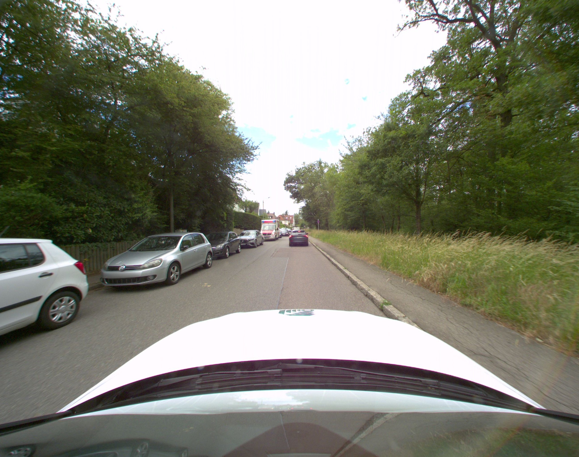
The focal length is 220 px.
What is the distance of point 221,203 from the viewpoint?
57.1 ft

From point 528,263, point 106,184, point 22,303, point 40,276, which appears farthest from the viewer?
point 106,184

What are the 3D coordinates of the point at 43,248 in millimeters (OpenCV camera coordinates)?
(-3973, 338, 3440)

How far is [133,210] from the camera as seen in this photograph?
29.7 feet

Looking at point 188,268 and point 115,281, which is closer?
point 115,281

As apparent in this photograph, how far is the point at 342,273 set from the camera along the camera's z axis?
7.45 meters

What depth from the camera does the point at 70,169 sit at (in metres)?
8.50

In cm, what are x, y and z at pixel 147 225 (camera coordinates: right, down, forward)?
(-682, -9, 1010)

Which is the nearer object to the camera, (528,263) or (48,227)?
(528,263)

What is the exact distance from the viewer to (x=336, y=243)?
55.5 feet

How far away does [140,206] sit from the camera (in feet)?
30.1

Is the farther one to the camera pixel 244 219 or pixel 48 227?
pixel 244 219

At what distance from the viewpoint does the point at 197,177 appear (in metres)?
12.0

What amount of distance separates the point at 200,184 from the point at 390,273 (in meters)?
12.3

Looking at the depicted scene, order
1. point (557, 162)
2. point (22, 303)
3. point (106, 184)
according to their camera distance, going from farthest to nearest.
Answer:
point (106, 184), point (557, 162), point (22, 303)

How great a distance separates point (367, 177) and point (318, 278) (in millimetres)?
9745

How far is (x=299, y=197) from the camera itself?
5542cm

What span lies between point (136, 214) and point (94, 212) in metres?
1.66

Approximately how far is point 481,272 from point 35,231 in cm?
1081

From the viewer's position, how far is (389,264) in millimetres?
7423

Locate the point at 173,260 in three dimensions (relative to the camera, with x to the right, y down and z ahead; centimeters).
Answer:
(-341, 94, 613)

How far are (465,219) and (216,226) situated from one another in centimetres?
1770

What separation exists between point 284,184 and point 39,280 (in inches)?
2255
